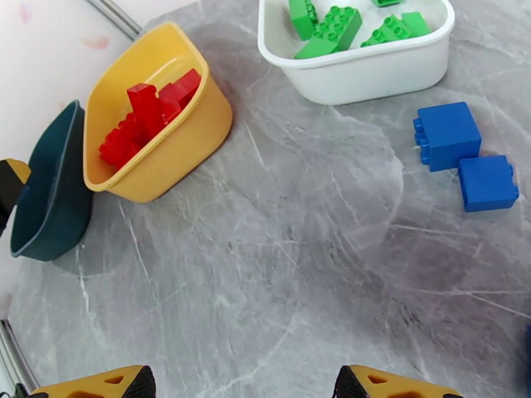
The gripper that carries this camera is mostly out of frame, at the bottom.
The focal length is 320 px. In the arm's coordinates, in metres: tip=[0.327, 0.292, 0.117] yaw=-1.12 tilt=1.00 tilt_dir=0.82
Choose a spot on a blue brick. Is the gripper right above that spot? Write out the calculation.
Blue brick: at (489, 188)
Going straight down, the gripper lands at: (330, 367)
Gap right in the picture ~ 0.122 m
Gap up in the picture ~ 0.087 m
Picture right, in the arm's axes = (cos(yaw), sin(yaw)) = (cos(-1.12), sin(-1.12)) = (0.436, -0.900)
Picture up, in the arm's axes = (-sin(yaw), cos(yaw)) = (0.900, 0.436)
Move = gap right * picture right + gap up * picture up = 0.122 * (0.436, -0.900) + 0.087 * (0.900, 0.436) = (0.131, -0.072) m
New position = tip + move = (0.327, 0.292) + (0.131, -0.072) = (0.458, 0.220) m
Distance to move = sqrt(0.131**2 + (-0.072)**2) = 0.149 m
Lined up (within 0.02 m)? 0.149 >= 0.02, so no
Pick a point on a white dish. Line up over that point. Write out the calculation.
White dish: at (359, 74)
Going straight down, the gripper lands at: (330, 367)
Gap right in the picture ~ 0.059 m
Gap up in the picture ~ 0.181 m
Picture right, in the arm's axes = (cos(yaw), sin(yaw)) = (cos(-1.12), sin(-1.12)) = (0.436, -0.900)
Picture up, in the arm's axes = (-sin(yaw), cos(yaw)) = (0.900, 0.436)
Move = gap right * picture right + gap up * picture up = 0.059 * (0.436, -0.900) + 0.181 * (0.900, 0.436) = (0.189, 0.026) m
New position = tip + move = (0.327, 0.292) + (0.189, 0.026) = (0.516, 0.318) m
Distance to move = sqrt(0.189**2 + 0.026**2) = 0.191 m
Lined up to begin with (within 0.02 m)? 0.191 >= 0.02, so no
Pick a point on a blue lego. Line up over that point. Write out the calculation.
Blue lego: at (447, 135)
Going straight down, the gripper lands at: (330, 367)
Gap right in the picture ~ 0.102 m
Gap up in the picture ~ 0.121 m
Picture right, in the arm's axes = (cos(yaw), sin(yaw)) = (cos(-1.12), sin(-1.12)) = (0.436, -0.900)
Picture up, in the arm's axes = (-sin(yaw), cos(yaw)) = (0.900, 0.436)
Move = gap right * picture right + gap up * picture up = 0.102 * (0.436, -0.900) + 0.121 * (0.900, 0.436) = (0.153, -0.039) m
New position = tip + move = (0.327, 0.292) + (0.153, -0.039) = (0.480, 0.253) m
Distance to move = sqrt(0.153**2 + (-0.039)**2) = 0.158 m
Lined up to begin with (within 0.02 m)? 0.158 >= 0.02, so no
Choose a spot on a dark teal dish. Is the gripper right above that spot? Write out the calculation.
Dark teal dish: at (53, 208)
Going straight down, the gripper lands at: (330, 367)
Gap right in the picture ~ -0.275 m
Gap up in the picture ~ 0.157 m
Picture right, in the arm's axes = (cos(yaw), sin(yaw)) = (cos(-1.12), sin(-1.12)) = (0.436, -0.900)
Picture up, in the arm's axes = (-sin(yaw), cos(yaw)) = (0.900, 0.436)
Move = gap right * picture right + gap up * picture up = -0.275 * (0.436, -0.900) + 0.157 * (0.900, 0.436) = (0.021, 0.316) m
New position = tip + move = (0.327, 0.292) + (0.021, 0.316) = (0.348, 0.608) m
Distance to move = sqrt(0.021**2 + 0.316**2) = 0.317 m
Lined up (within 0.02 m)? 0.317 >= 0.02, so no
